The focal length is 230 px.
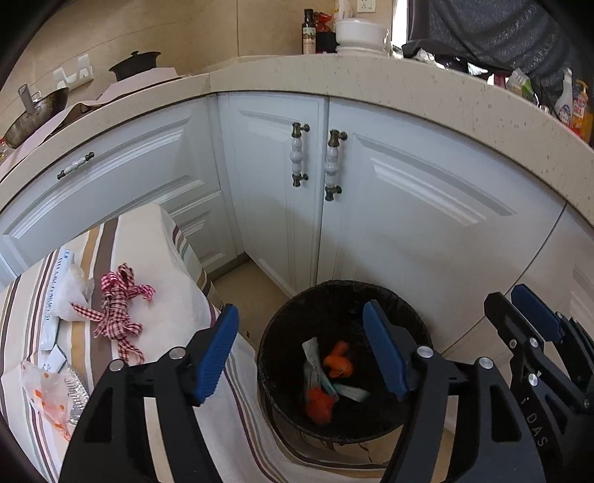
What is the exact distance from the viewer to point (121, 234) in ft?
0.779

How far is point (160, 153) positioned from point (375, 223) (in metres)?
0.561

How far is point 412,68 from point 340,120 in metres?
0.149

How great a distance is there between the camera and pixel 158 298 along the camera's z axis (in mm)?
170

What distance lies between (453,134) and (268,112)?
1.127ft

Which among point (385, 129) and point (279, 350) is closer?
point (385, 129)

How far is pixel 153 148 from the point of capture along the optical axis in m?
0.467

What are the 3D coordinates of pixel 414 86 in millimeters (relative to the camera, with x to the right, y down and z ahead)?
(116, -164, 164)

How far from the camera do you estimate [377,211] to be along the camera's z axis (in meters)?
0.331

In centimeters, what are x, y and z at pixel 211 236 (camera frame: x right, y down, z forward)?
(-32.3, -5.0, 78.0)

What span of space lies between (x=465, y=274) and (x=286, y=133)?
383 mm

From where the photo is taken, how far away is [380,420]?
0.877ft

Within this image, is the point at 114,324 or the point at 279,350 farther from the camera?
the point at 279,350

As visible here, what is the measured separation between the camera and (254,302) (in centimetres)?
86.6

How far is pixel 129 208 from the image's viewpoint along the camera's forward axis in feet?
1.646

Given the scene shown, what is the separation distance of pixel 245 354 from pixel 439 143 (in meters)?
0.351

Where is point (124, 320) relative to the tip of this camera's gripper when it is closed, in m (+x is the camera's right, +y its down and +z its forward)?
(-0.142, 0.022, 0.006)

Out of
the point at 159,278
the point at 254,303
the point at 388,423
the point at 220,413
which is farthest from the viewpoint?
the point at 254,303

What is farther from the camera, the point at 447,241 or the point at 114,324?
the point at 447,241

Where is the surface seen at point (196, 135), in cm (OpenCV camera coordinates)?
(-29.3, -32.3, 53.5)

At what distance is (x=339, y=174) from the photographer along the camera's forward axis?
1.148ft

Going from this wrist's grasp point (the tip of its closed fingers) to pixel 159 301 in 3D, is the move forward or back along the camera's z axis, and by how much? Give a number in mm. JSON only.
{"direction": "forward", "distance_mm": 37}

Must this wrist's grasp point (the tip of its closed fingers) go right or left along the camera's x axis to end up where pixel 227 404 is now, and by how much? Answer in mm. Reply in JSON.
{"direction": "left", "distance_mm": 54}

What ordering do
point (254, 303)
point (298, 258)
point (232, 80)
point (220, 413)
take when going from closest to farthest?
point (220, 413), point (232, 80), point (298, 258), point (254, 303)

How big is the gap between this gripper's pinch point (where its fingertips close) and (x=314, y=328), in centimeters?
31.2

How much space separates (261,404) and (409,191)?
358 mm

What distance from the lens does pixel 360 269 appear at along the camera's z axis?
0.427 m
